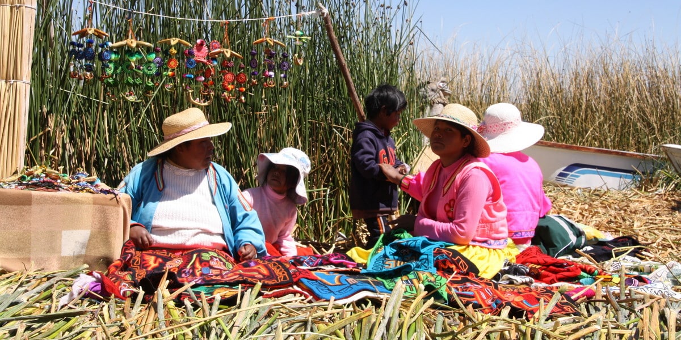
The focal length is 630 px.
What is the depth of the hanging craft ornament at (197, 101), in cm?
369.1
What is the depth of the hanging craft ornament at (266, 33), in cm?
372.9
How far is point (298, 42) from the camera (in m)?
3.957
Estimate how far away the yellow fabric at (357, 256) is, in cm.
335.7
